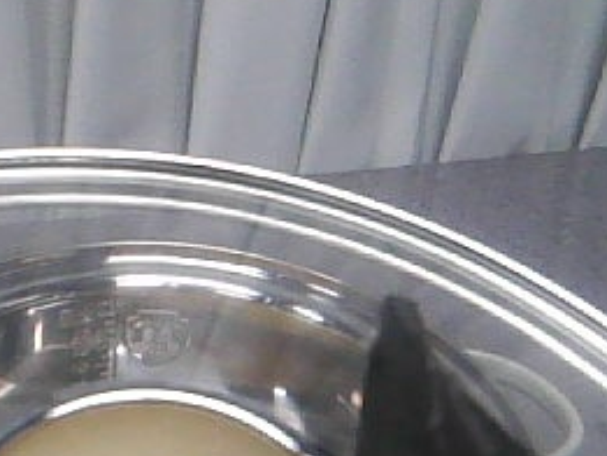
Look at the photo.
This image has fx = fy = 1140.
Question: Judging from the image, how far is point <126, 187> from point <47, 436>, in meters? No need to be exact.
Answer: ~0.10 m.

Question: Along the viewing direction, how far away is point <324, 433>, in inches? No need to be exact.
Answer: ~8 in.

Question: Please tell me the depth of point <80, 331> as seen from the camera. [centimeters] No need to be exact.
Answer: ~20 cm.

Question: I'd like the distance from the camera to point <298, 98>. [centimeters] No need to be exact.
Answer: ~84 cm.

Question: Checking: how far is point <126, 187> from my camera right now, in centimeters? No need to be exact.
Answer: ~20 cm.

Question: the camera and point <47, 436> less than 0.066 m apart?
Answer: No.

